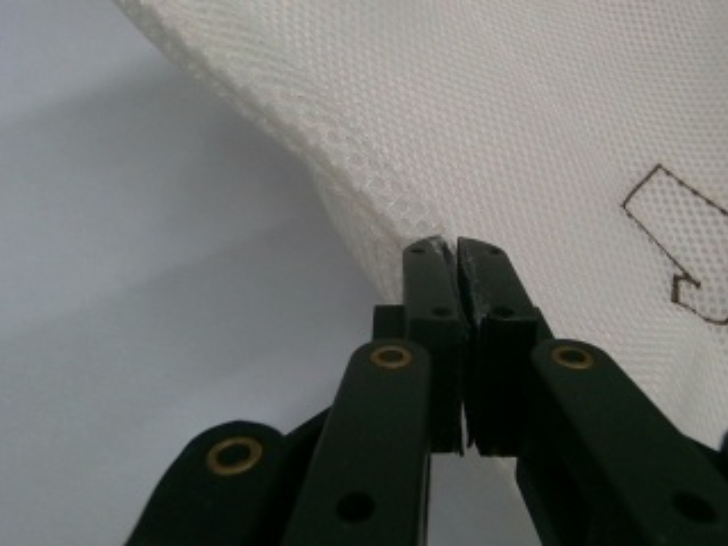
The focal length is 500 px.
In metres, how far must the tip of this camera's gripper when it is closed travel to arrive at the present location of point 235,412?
0.068

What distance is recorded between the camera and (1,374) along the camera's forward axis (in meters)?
0.127

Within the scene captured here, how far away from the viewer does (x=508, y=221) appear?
0.584 feet

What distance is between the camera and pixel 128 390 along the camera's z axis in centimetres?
13.2

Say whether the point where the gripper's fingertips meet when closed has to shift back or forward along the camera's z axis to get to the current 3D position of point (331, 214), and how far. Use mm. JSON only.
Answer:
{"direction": "forward", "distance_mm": 44}

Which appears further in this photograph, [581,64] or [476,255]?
[581,64]

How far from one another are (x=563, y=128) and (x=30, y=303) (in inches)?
7.61

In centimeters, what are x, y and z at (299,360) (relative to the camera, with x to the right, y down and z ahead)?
(-1.9, 2.5, 14.6)

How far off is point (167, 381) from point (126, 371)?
0.010 m

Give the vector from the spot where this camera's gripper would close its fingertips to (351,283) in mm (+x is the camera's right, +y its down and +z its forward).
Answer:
(-22, 1, 48)

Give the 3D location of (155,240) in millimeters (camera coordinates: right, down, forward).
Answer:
(-61, -10, 150)

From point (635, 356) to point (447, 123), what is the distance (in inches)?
4.31

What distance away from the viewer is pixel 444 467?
0.144 m

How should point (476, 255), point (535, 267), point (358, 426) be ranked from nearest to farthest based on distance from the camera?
point (358, 426) → point (476, 255) → point (535, 267)

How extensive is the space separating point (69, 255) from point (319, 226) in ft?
0.233

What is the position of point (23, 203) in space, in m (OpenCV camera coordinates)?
(-0.096, -0.020, 0.146)

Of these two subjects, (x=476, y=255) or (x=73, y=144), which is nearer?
(x=476, y=255)

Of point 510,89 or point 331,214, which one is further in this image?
point 510,89

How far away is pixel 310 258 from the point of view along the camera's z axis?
15.8 cm

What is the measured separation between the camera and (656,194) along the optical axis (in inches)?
7.69

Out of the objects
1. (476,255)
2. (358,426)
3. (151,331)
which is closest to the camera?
(358,426)

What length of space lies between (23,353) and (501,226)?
14.8 cm

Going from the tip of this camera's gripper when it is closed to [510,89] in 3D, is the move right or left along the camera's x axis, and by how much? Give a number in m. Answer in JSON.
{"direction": "right", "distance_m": 0.042}

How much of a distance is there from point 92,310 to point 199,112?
0.074 meters

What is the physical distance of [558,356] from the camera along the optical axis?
0.074m

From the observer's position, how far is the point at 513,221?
17.8cm

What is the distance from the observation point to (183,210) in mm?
155
